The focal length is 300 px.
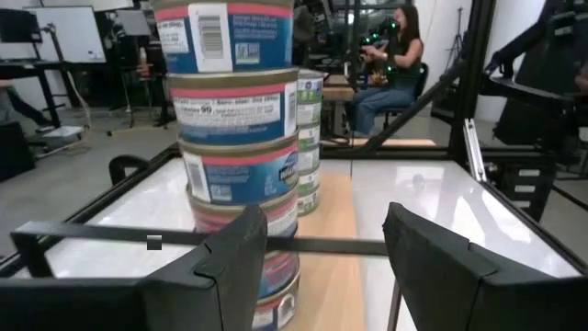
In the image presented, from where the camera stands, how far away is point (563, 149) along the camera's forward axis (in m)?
0.707

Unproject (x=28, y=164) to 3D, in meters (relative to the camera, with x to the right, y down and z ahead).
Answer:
(-2.940, -0.052, 3.215)

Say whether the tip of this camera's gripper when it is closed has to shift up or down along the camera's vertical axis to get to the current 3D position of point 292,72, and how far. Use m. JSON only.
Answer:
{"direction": "up", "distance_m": 0.079}

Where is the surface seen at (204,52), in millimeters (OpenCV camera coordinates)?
(-51, -63, 162)

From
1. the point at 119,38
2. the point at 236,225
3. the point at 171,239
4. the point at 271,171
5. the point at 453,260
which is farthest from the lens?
the point at 119,38

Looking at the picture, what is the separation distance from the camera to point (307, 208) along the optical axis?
431mm

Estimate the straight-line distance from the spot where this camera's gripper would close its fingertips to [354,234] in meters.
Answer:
0.296

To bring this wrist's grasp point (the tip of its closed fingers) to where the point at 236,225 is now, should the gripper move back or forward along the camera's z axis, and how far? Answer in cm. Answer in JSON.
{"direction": "back", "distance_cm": 2.4}

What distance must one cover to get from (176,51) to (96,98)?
227.78 inches

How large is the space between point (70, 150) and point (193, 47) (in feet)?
15.469

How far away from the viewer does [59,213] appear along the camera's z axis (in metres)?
2.337

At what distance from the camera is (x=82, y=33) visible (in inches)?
163.46

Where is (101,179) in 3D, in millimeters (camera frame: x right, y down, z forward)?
(-1968, 110, 2970)

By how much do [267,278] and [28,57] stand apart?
16.806ft

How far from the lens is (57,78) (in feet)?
14.362

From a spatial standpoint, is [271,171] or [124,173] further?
[124,173]

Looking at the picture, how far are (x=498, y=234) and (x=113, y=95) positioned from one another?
568.2cm

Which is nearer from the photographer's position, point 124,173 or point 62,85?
point 124,173

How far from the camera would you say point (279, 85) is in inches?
6.95

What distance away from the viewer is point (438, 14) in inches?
189.26

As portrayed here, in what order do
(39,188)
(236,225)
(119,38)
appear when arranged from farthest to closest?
(119,38)
(39,188)
(236,225)

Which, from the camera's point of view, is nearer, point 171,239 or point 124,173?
point 171,239

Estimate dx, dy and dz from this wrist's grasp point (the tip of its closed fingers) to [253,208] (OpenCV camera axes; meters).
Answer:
(-0.025, -0.005, -0.006)

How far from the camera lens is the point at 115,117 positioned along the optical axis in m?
5.221

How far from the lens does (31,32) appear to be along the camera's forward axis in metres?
3.554

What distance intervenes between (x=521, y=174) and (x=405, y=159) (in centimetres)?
28.4

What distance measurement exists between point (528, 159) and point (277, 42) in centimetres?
80.2
